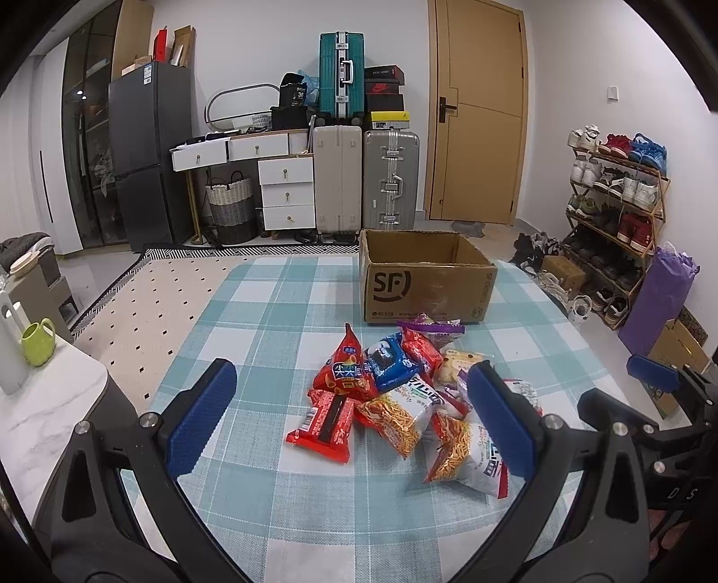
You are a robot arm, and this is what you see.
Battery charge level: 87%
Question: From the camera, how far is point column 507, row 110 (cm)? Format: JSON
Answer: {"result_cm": 214.8}

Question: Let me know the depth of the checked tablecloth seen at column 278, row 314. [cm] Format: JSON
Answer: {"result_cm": 56.1}

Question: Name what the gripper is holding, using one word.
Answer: Nothing

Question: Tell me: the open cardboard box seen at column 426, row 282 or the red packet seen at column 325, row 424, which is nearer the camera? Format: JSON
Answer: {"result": "red packet"}

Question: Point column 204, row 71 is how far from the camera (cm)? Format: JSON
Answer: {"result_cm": 173.3}

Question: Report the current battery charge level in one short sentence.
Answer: The battery charge level is 87%.

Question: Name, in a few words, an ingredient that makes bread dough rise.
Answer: Yeast

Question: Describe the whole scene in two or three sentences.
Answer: A pile of colorful snack packets lies on a table with a checked cloth, in front of a cardboard box. Behind the table are a dark fridge, a white desk with drawers, stacked suitcases and a door. A rack full of shoes stands against the wall on the right.

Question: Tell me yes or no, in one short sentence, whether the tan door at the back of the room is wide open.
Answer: No, the door is closed.

